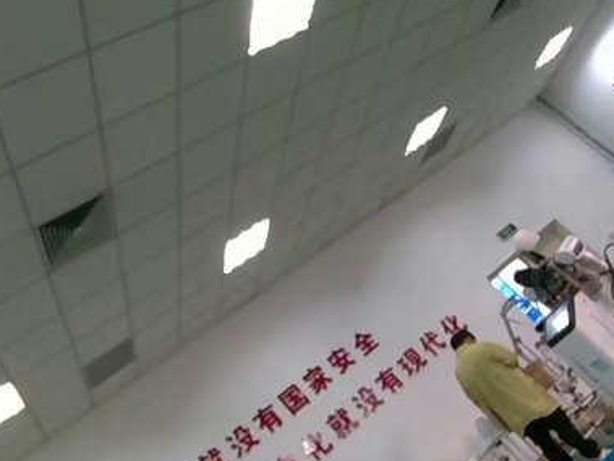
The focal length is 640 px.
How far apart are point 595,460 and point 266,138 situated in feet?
10.514

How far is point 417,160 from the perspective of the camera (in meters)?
7.417

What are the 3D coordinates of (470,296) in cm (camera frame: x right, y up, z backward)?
(185.0, -76.0, -726.1)

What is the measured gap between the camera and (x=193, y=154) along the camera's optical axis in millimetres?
4250

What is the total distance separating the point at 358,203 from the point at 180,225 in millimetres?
2739

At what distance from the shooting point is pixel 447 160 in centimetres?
807.8

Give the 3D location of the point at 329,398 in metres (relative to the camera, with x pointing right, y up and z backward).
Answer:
(0.230, -1.726, -6.434)

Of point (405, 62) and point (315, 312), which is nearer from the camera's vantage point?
point (405, 62)

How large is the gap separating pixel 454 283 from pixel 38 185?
511.7 cm

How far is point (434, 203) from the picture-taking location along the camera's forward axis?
7859 millimetres

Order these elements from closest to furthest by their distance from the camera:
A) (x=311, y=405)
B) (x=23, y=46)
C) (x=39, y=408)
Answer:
1. (x=23, y=46)
2. (x=39, y=408)
3. (x=311, y=405)

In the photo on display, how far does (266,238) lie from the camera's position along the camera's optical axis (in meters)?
6.041

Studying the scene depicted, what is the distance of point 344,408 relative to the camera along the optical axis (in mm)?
6412

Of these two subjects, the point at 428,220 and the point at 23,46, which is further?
the point at 428,220

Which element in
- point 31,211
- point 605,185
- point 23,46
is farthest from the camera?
point 605,185

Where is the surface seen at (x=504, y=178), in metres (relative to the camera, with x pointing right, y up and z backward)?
(2.478, 0.643, -8.146)

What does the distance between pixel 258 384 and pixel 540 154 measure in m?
4.703

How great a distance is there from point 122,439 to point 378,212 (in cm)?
383.1

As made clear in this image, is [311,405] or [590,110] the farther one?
[590,110]

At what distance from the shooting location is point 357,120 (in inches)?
223.52

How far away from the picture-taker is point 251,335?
259.79 inches

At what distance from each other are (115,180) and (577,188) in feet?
20.200

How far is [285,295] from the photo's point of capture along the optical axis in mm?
6930
